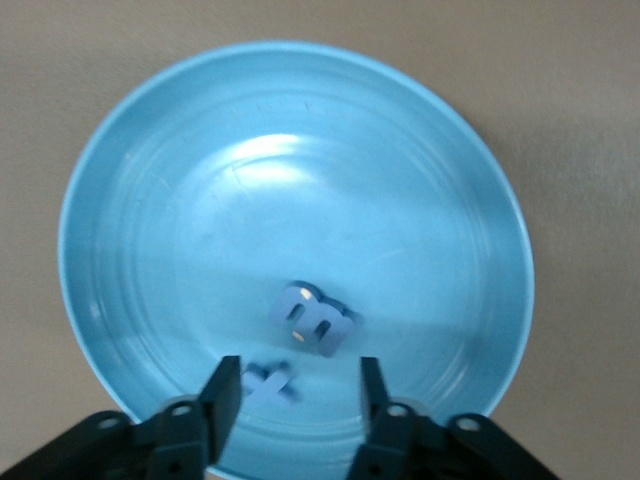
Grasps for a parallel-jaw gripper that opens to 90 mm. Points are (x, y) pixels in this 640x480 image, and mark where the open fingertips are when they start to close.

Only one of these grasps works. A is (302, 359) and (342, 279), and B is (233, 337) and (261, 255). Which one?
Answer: A

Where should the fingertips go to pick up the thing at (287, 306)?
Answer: [[282, 371], [353, 255]]

